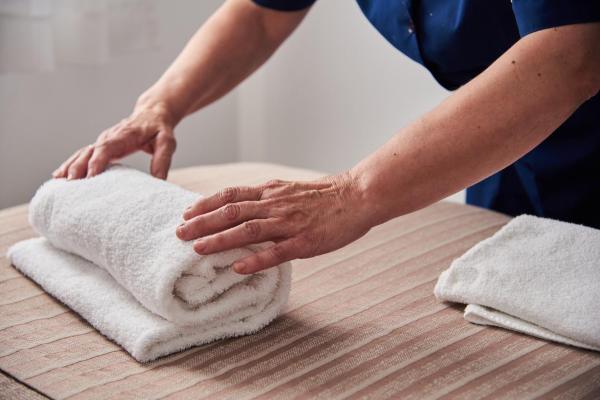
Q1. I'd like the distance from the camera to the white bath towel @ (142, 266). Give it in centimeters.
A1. Maybe 125 centimeters.

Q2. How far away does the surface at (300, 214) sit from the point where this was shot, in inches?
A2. Approximately 50 inches.

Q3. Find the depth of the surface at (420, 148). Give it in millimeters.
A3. It's about 1264 millimeters away.

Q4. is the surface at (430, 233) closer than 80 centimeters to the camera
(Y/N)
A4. N.

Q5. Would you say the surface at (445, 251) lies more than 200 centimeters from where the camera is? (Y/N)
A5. N.

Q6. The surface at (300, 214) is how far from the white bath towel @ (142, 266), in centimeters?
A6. 17 centimeters

